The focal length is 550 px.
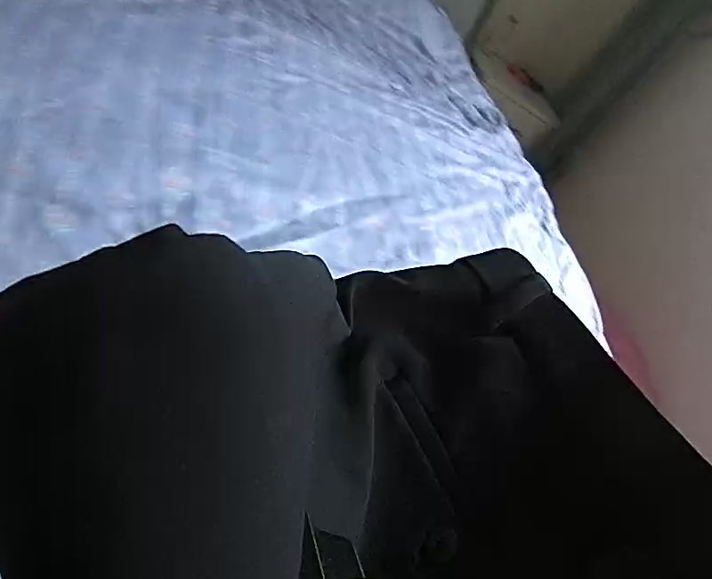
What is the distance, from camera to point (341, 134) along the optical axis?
2.632 feet

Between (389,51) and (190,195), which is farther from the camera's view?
(389,51)

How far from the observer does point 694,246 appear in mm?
1597

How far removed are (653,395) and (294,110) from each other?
4.793 feet

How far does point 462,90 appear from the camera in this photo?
130.2 centimetres

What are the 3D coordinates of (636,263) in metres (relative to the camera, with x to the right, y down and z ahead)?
(1.019, -0.117, 1.787)

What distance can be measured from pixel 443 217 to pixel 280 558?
0.788 metres

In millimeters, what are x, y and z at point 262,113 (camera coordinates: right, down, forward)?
(-119, -243, 718)

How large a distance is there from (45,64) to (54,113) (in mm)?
102

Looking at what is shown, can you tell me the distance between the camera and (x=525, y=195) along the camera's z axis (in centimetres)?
111.7

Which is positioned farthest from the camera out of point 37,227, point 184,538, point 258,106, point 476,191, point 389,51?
point 389,51

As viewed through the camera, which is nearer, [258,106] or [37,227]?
[37,227]

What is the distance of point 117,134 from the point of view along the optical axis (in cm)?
54.1

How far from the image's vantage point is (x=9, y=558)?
5.7cm

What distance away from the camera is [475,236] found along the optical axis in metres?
0.859

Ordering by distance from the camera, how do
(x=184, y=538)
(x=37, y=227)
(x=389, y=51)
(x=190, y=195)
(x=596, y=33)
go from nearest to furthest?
1. (x=184, y=538)
2. (x=37, y=227)
3. (x=190, y=195)
4. (x=389, y=51)
5. (x=596, y=33)

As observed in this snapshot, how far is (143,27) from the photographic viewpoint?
703 millimetres

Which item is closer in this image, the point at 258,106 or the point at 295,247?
the point at 295,247

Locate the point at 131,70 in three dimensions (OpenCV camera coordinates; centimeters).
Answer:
(-27.2, -29.0, 62.3)

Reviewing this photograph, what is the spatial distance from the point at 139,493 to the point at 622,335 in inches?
74.34

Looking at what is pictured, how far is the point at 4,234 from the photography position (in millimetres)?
399

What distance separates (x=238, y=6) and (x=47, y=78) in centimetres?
48.8

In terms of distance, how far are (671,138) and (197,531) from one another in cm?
216.1
